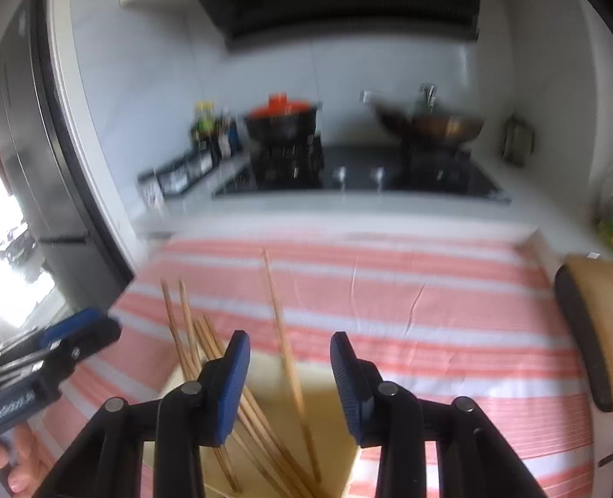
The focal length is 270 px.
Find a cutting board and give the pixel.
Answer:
[608,314]

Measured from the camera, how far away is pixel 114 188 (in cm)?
57.8

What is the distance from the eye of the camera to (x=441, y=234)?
1.548 ft

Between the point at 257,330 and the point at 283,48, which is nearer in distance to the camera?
the point at 257,330

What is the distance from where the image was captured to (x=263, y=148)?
739 millimetres

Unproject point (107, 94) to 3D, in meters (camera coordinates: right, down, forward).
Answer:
(-0.542, -0.453, 0.489)

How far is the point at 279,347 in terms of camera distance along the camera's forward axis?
33.9cm

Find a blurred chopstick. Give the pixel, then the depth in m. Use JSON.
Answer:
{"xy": [281, 328], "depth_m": 0.348}

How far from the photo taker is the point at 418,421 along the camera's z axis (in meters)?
0.060

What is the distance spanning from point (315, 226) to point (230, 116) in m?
0.715

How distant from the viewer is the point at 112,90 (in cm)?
50.1

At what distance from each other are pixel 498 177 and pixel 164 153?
1049mm

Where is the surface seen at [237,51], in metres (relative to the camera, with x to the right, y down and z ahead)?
(-0.251, -0.789, 0.807)

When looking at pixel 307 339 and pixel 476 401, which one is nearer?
pixel 476 401

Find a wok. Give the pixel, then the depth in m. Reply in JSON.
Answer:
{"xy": [432, 120], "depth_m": 0.505}

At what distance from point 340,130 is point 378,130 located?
5.76 inches

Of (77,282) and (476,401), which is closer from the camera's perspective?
(476,401)

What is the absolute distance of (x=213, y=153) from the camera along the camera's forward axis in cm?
89.9

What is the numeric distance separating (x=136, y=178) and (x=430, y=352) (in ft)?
2.746

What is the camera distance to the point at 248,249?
0.532 m

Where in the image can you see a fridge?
(35, 142)

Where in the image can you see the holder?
(345, 478)
